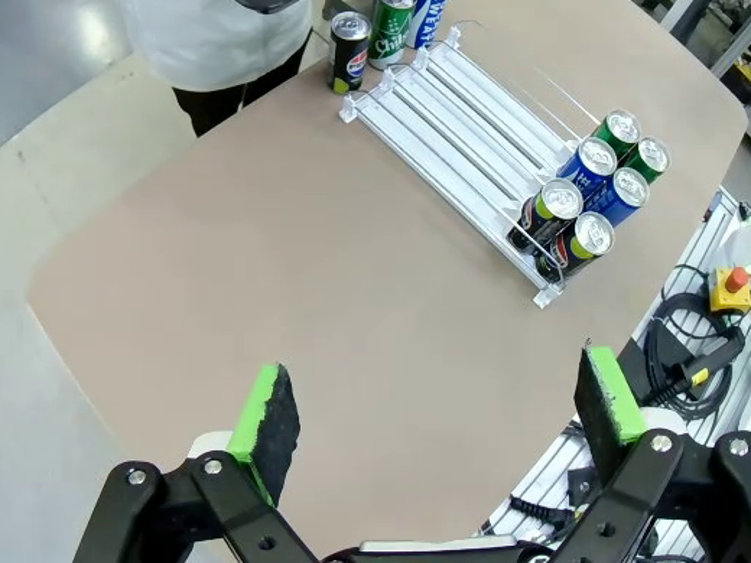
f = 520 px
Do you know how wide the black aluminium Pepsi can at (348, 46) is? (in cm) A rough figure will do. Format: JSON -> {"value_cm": 5}
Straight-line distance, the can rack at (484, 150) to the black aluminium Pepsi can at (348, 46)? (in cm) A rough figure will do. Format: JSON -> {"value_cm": 24}
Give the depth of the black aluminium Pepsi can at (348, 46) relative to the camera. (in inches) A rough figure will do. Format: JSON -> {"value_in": 25}
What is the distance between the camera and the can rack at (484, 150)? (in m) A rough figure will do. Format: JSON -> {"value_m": 0.73}
